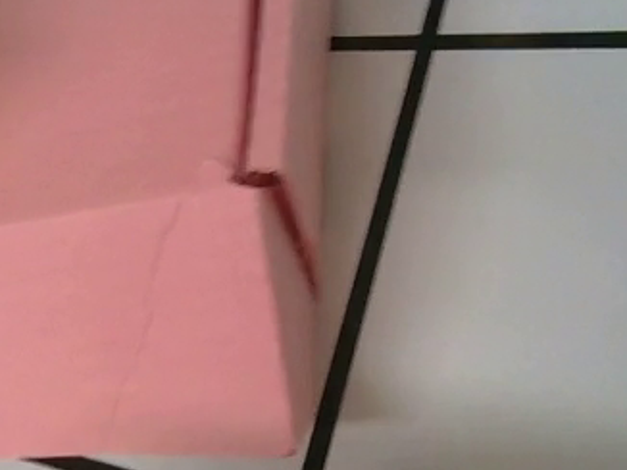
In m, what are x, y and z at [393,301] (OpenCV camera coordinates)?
(0.014, 0.012, 0.137)

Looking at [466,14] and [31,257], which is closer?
[31,257]

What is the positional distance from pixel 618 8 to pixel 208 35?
82mm

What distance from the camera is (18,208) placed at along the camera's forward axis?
0.110m

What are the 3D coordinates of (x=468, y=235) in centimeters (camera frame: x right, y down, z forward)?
(2.7, 0.1, 14.0)

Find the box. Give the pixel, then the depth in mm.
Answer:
(14, 232), 109 mm

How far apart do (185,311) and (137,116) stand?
30 millimetres

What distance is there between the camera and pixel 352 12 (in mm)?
174

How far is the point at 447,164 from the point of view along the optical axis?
148mm

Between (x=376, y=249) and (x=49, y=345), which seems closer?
(x=49, y=345)

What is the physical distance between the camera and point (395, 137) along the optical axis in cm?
15.5

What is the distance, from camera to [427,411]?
0.413 feet

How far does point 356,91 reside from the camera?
163 mm

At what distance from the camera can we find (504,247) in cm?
13.7

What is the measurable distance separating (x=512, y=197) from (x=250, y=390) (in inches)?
2.38

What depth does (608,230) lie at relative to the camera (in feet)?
0.440

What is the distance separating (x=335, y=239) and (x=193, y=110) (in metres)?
0.045

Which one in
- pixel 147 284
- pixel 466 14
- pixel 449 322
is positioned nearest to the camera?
pixel 147 284
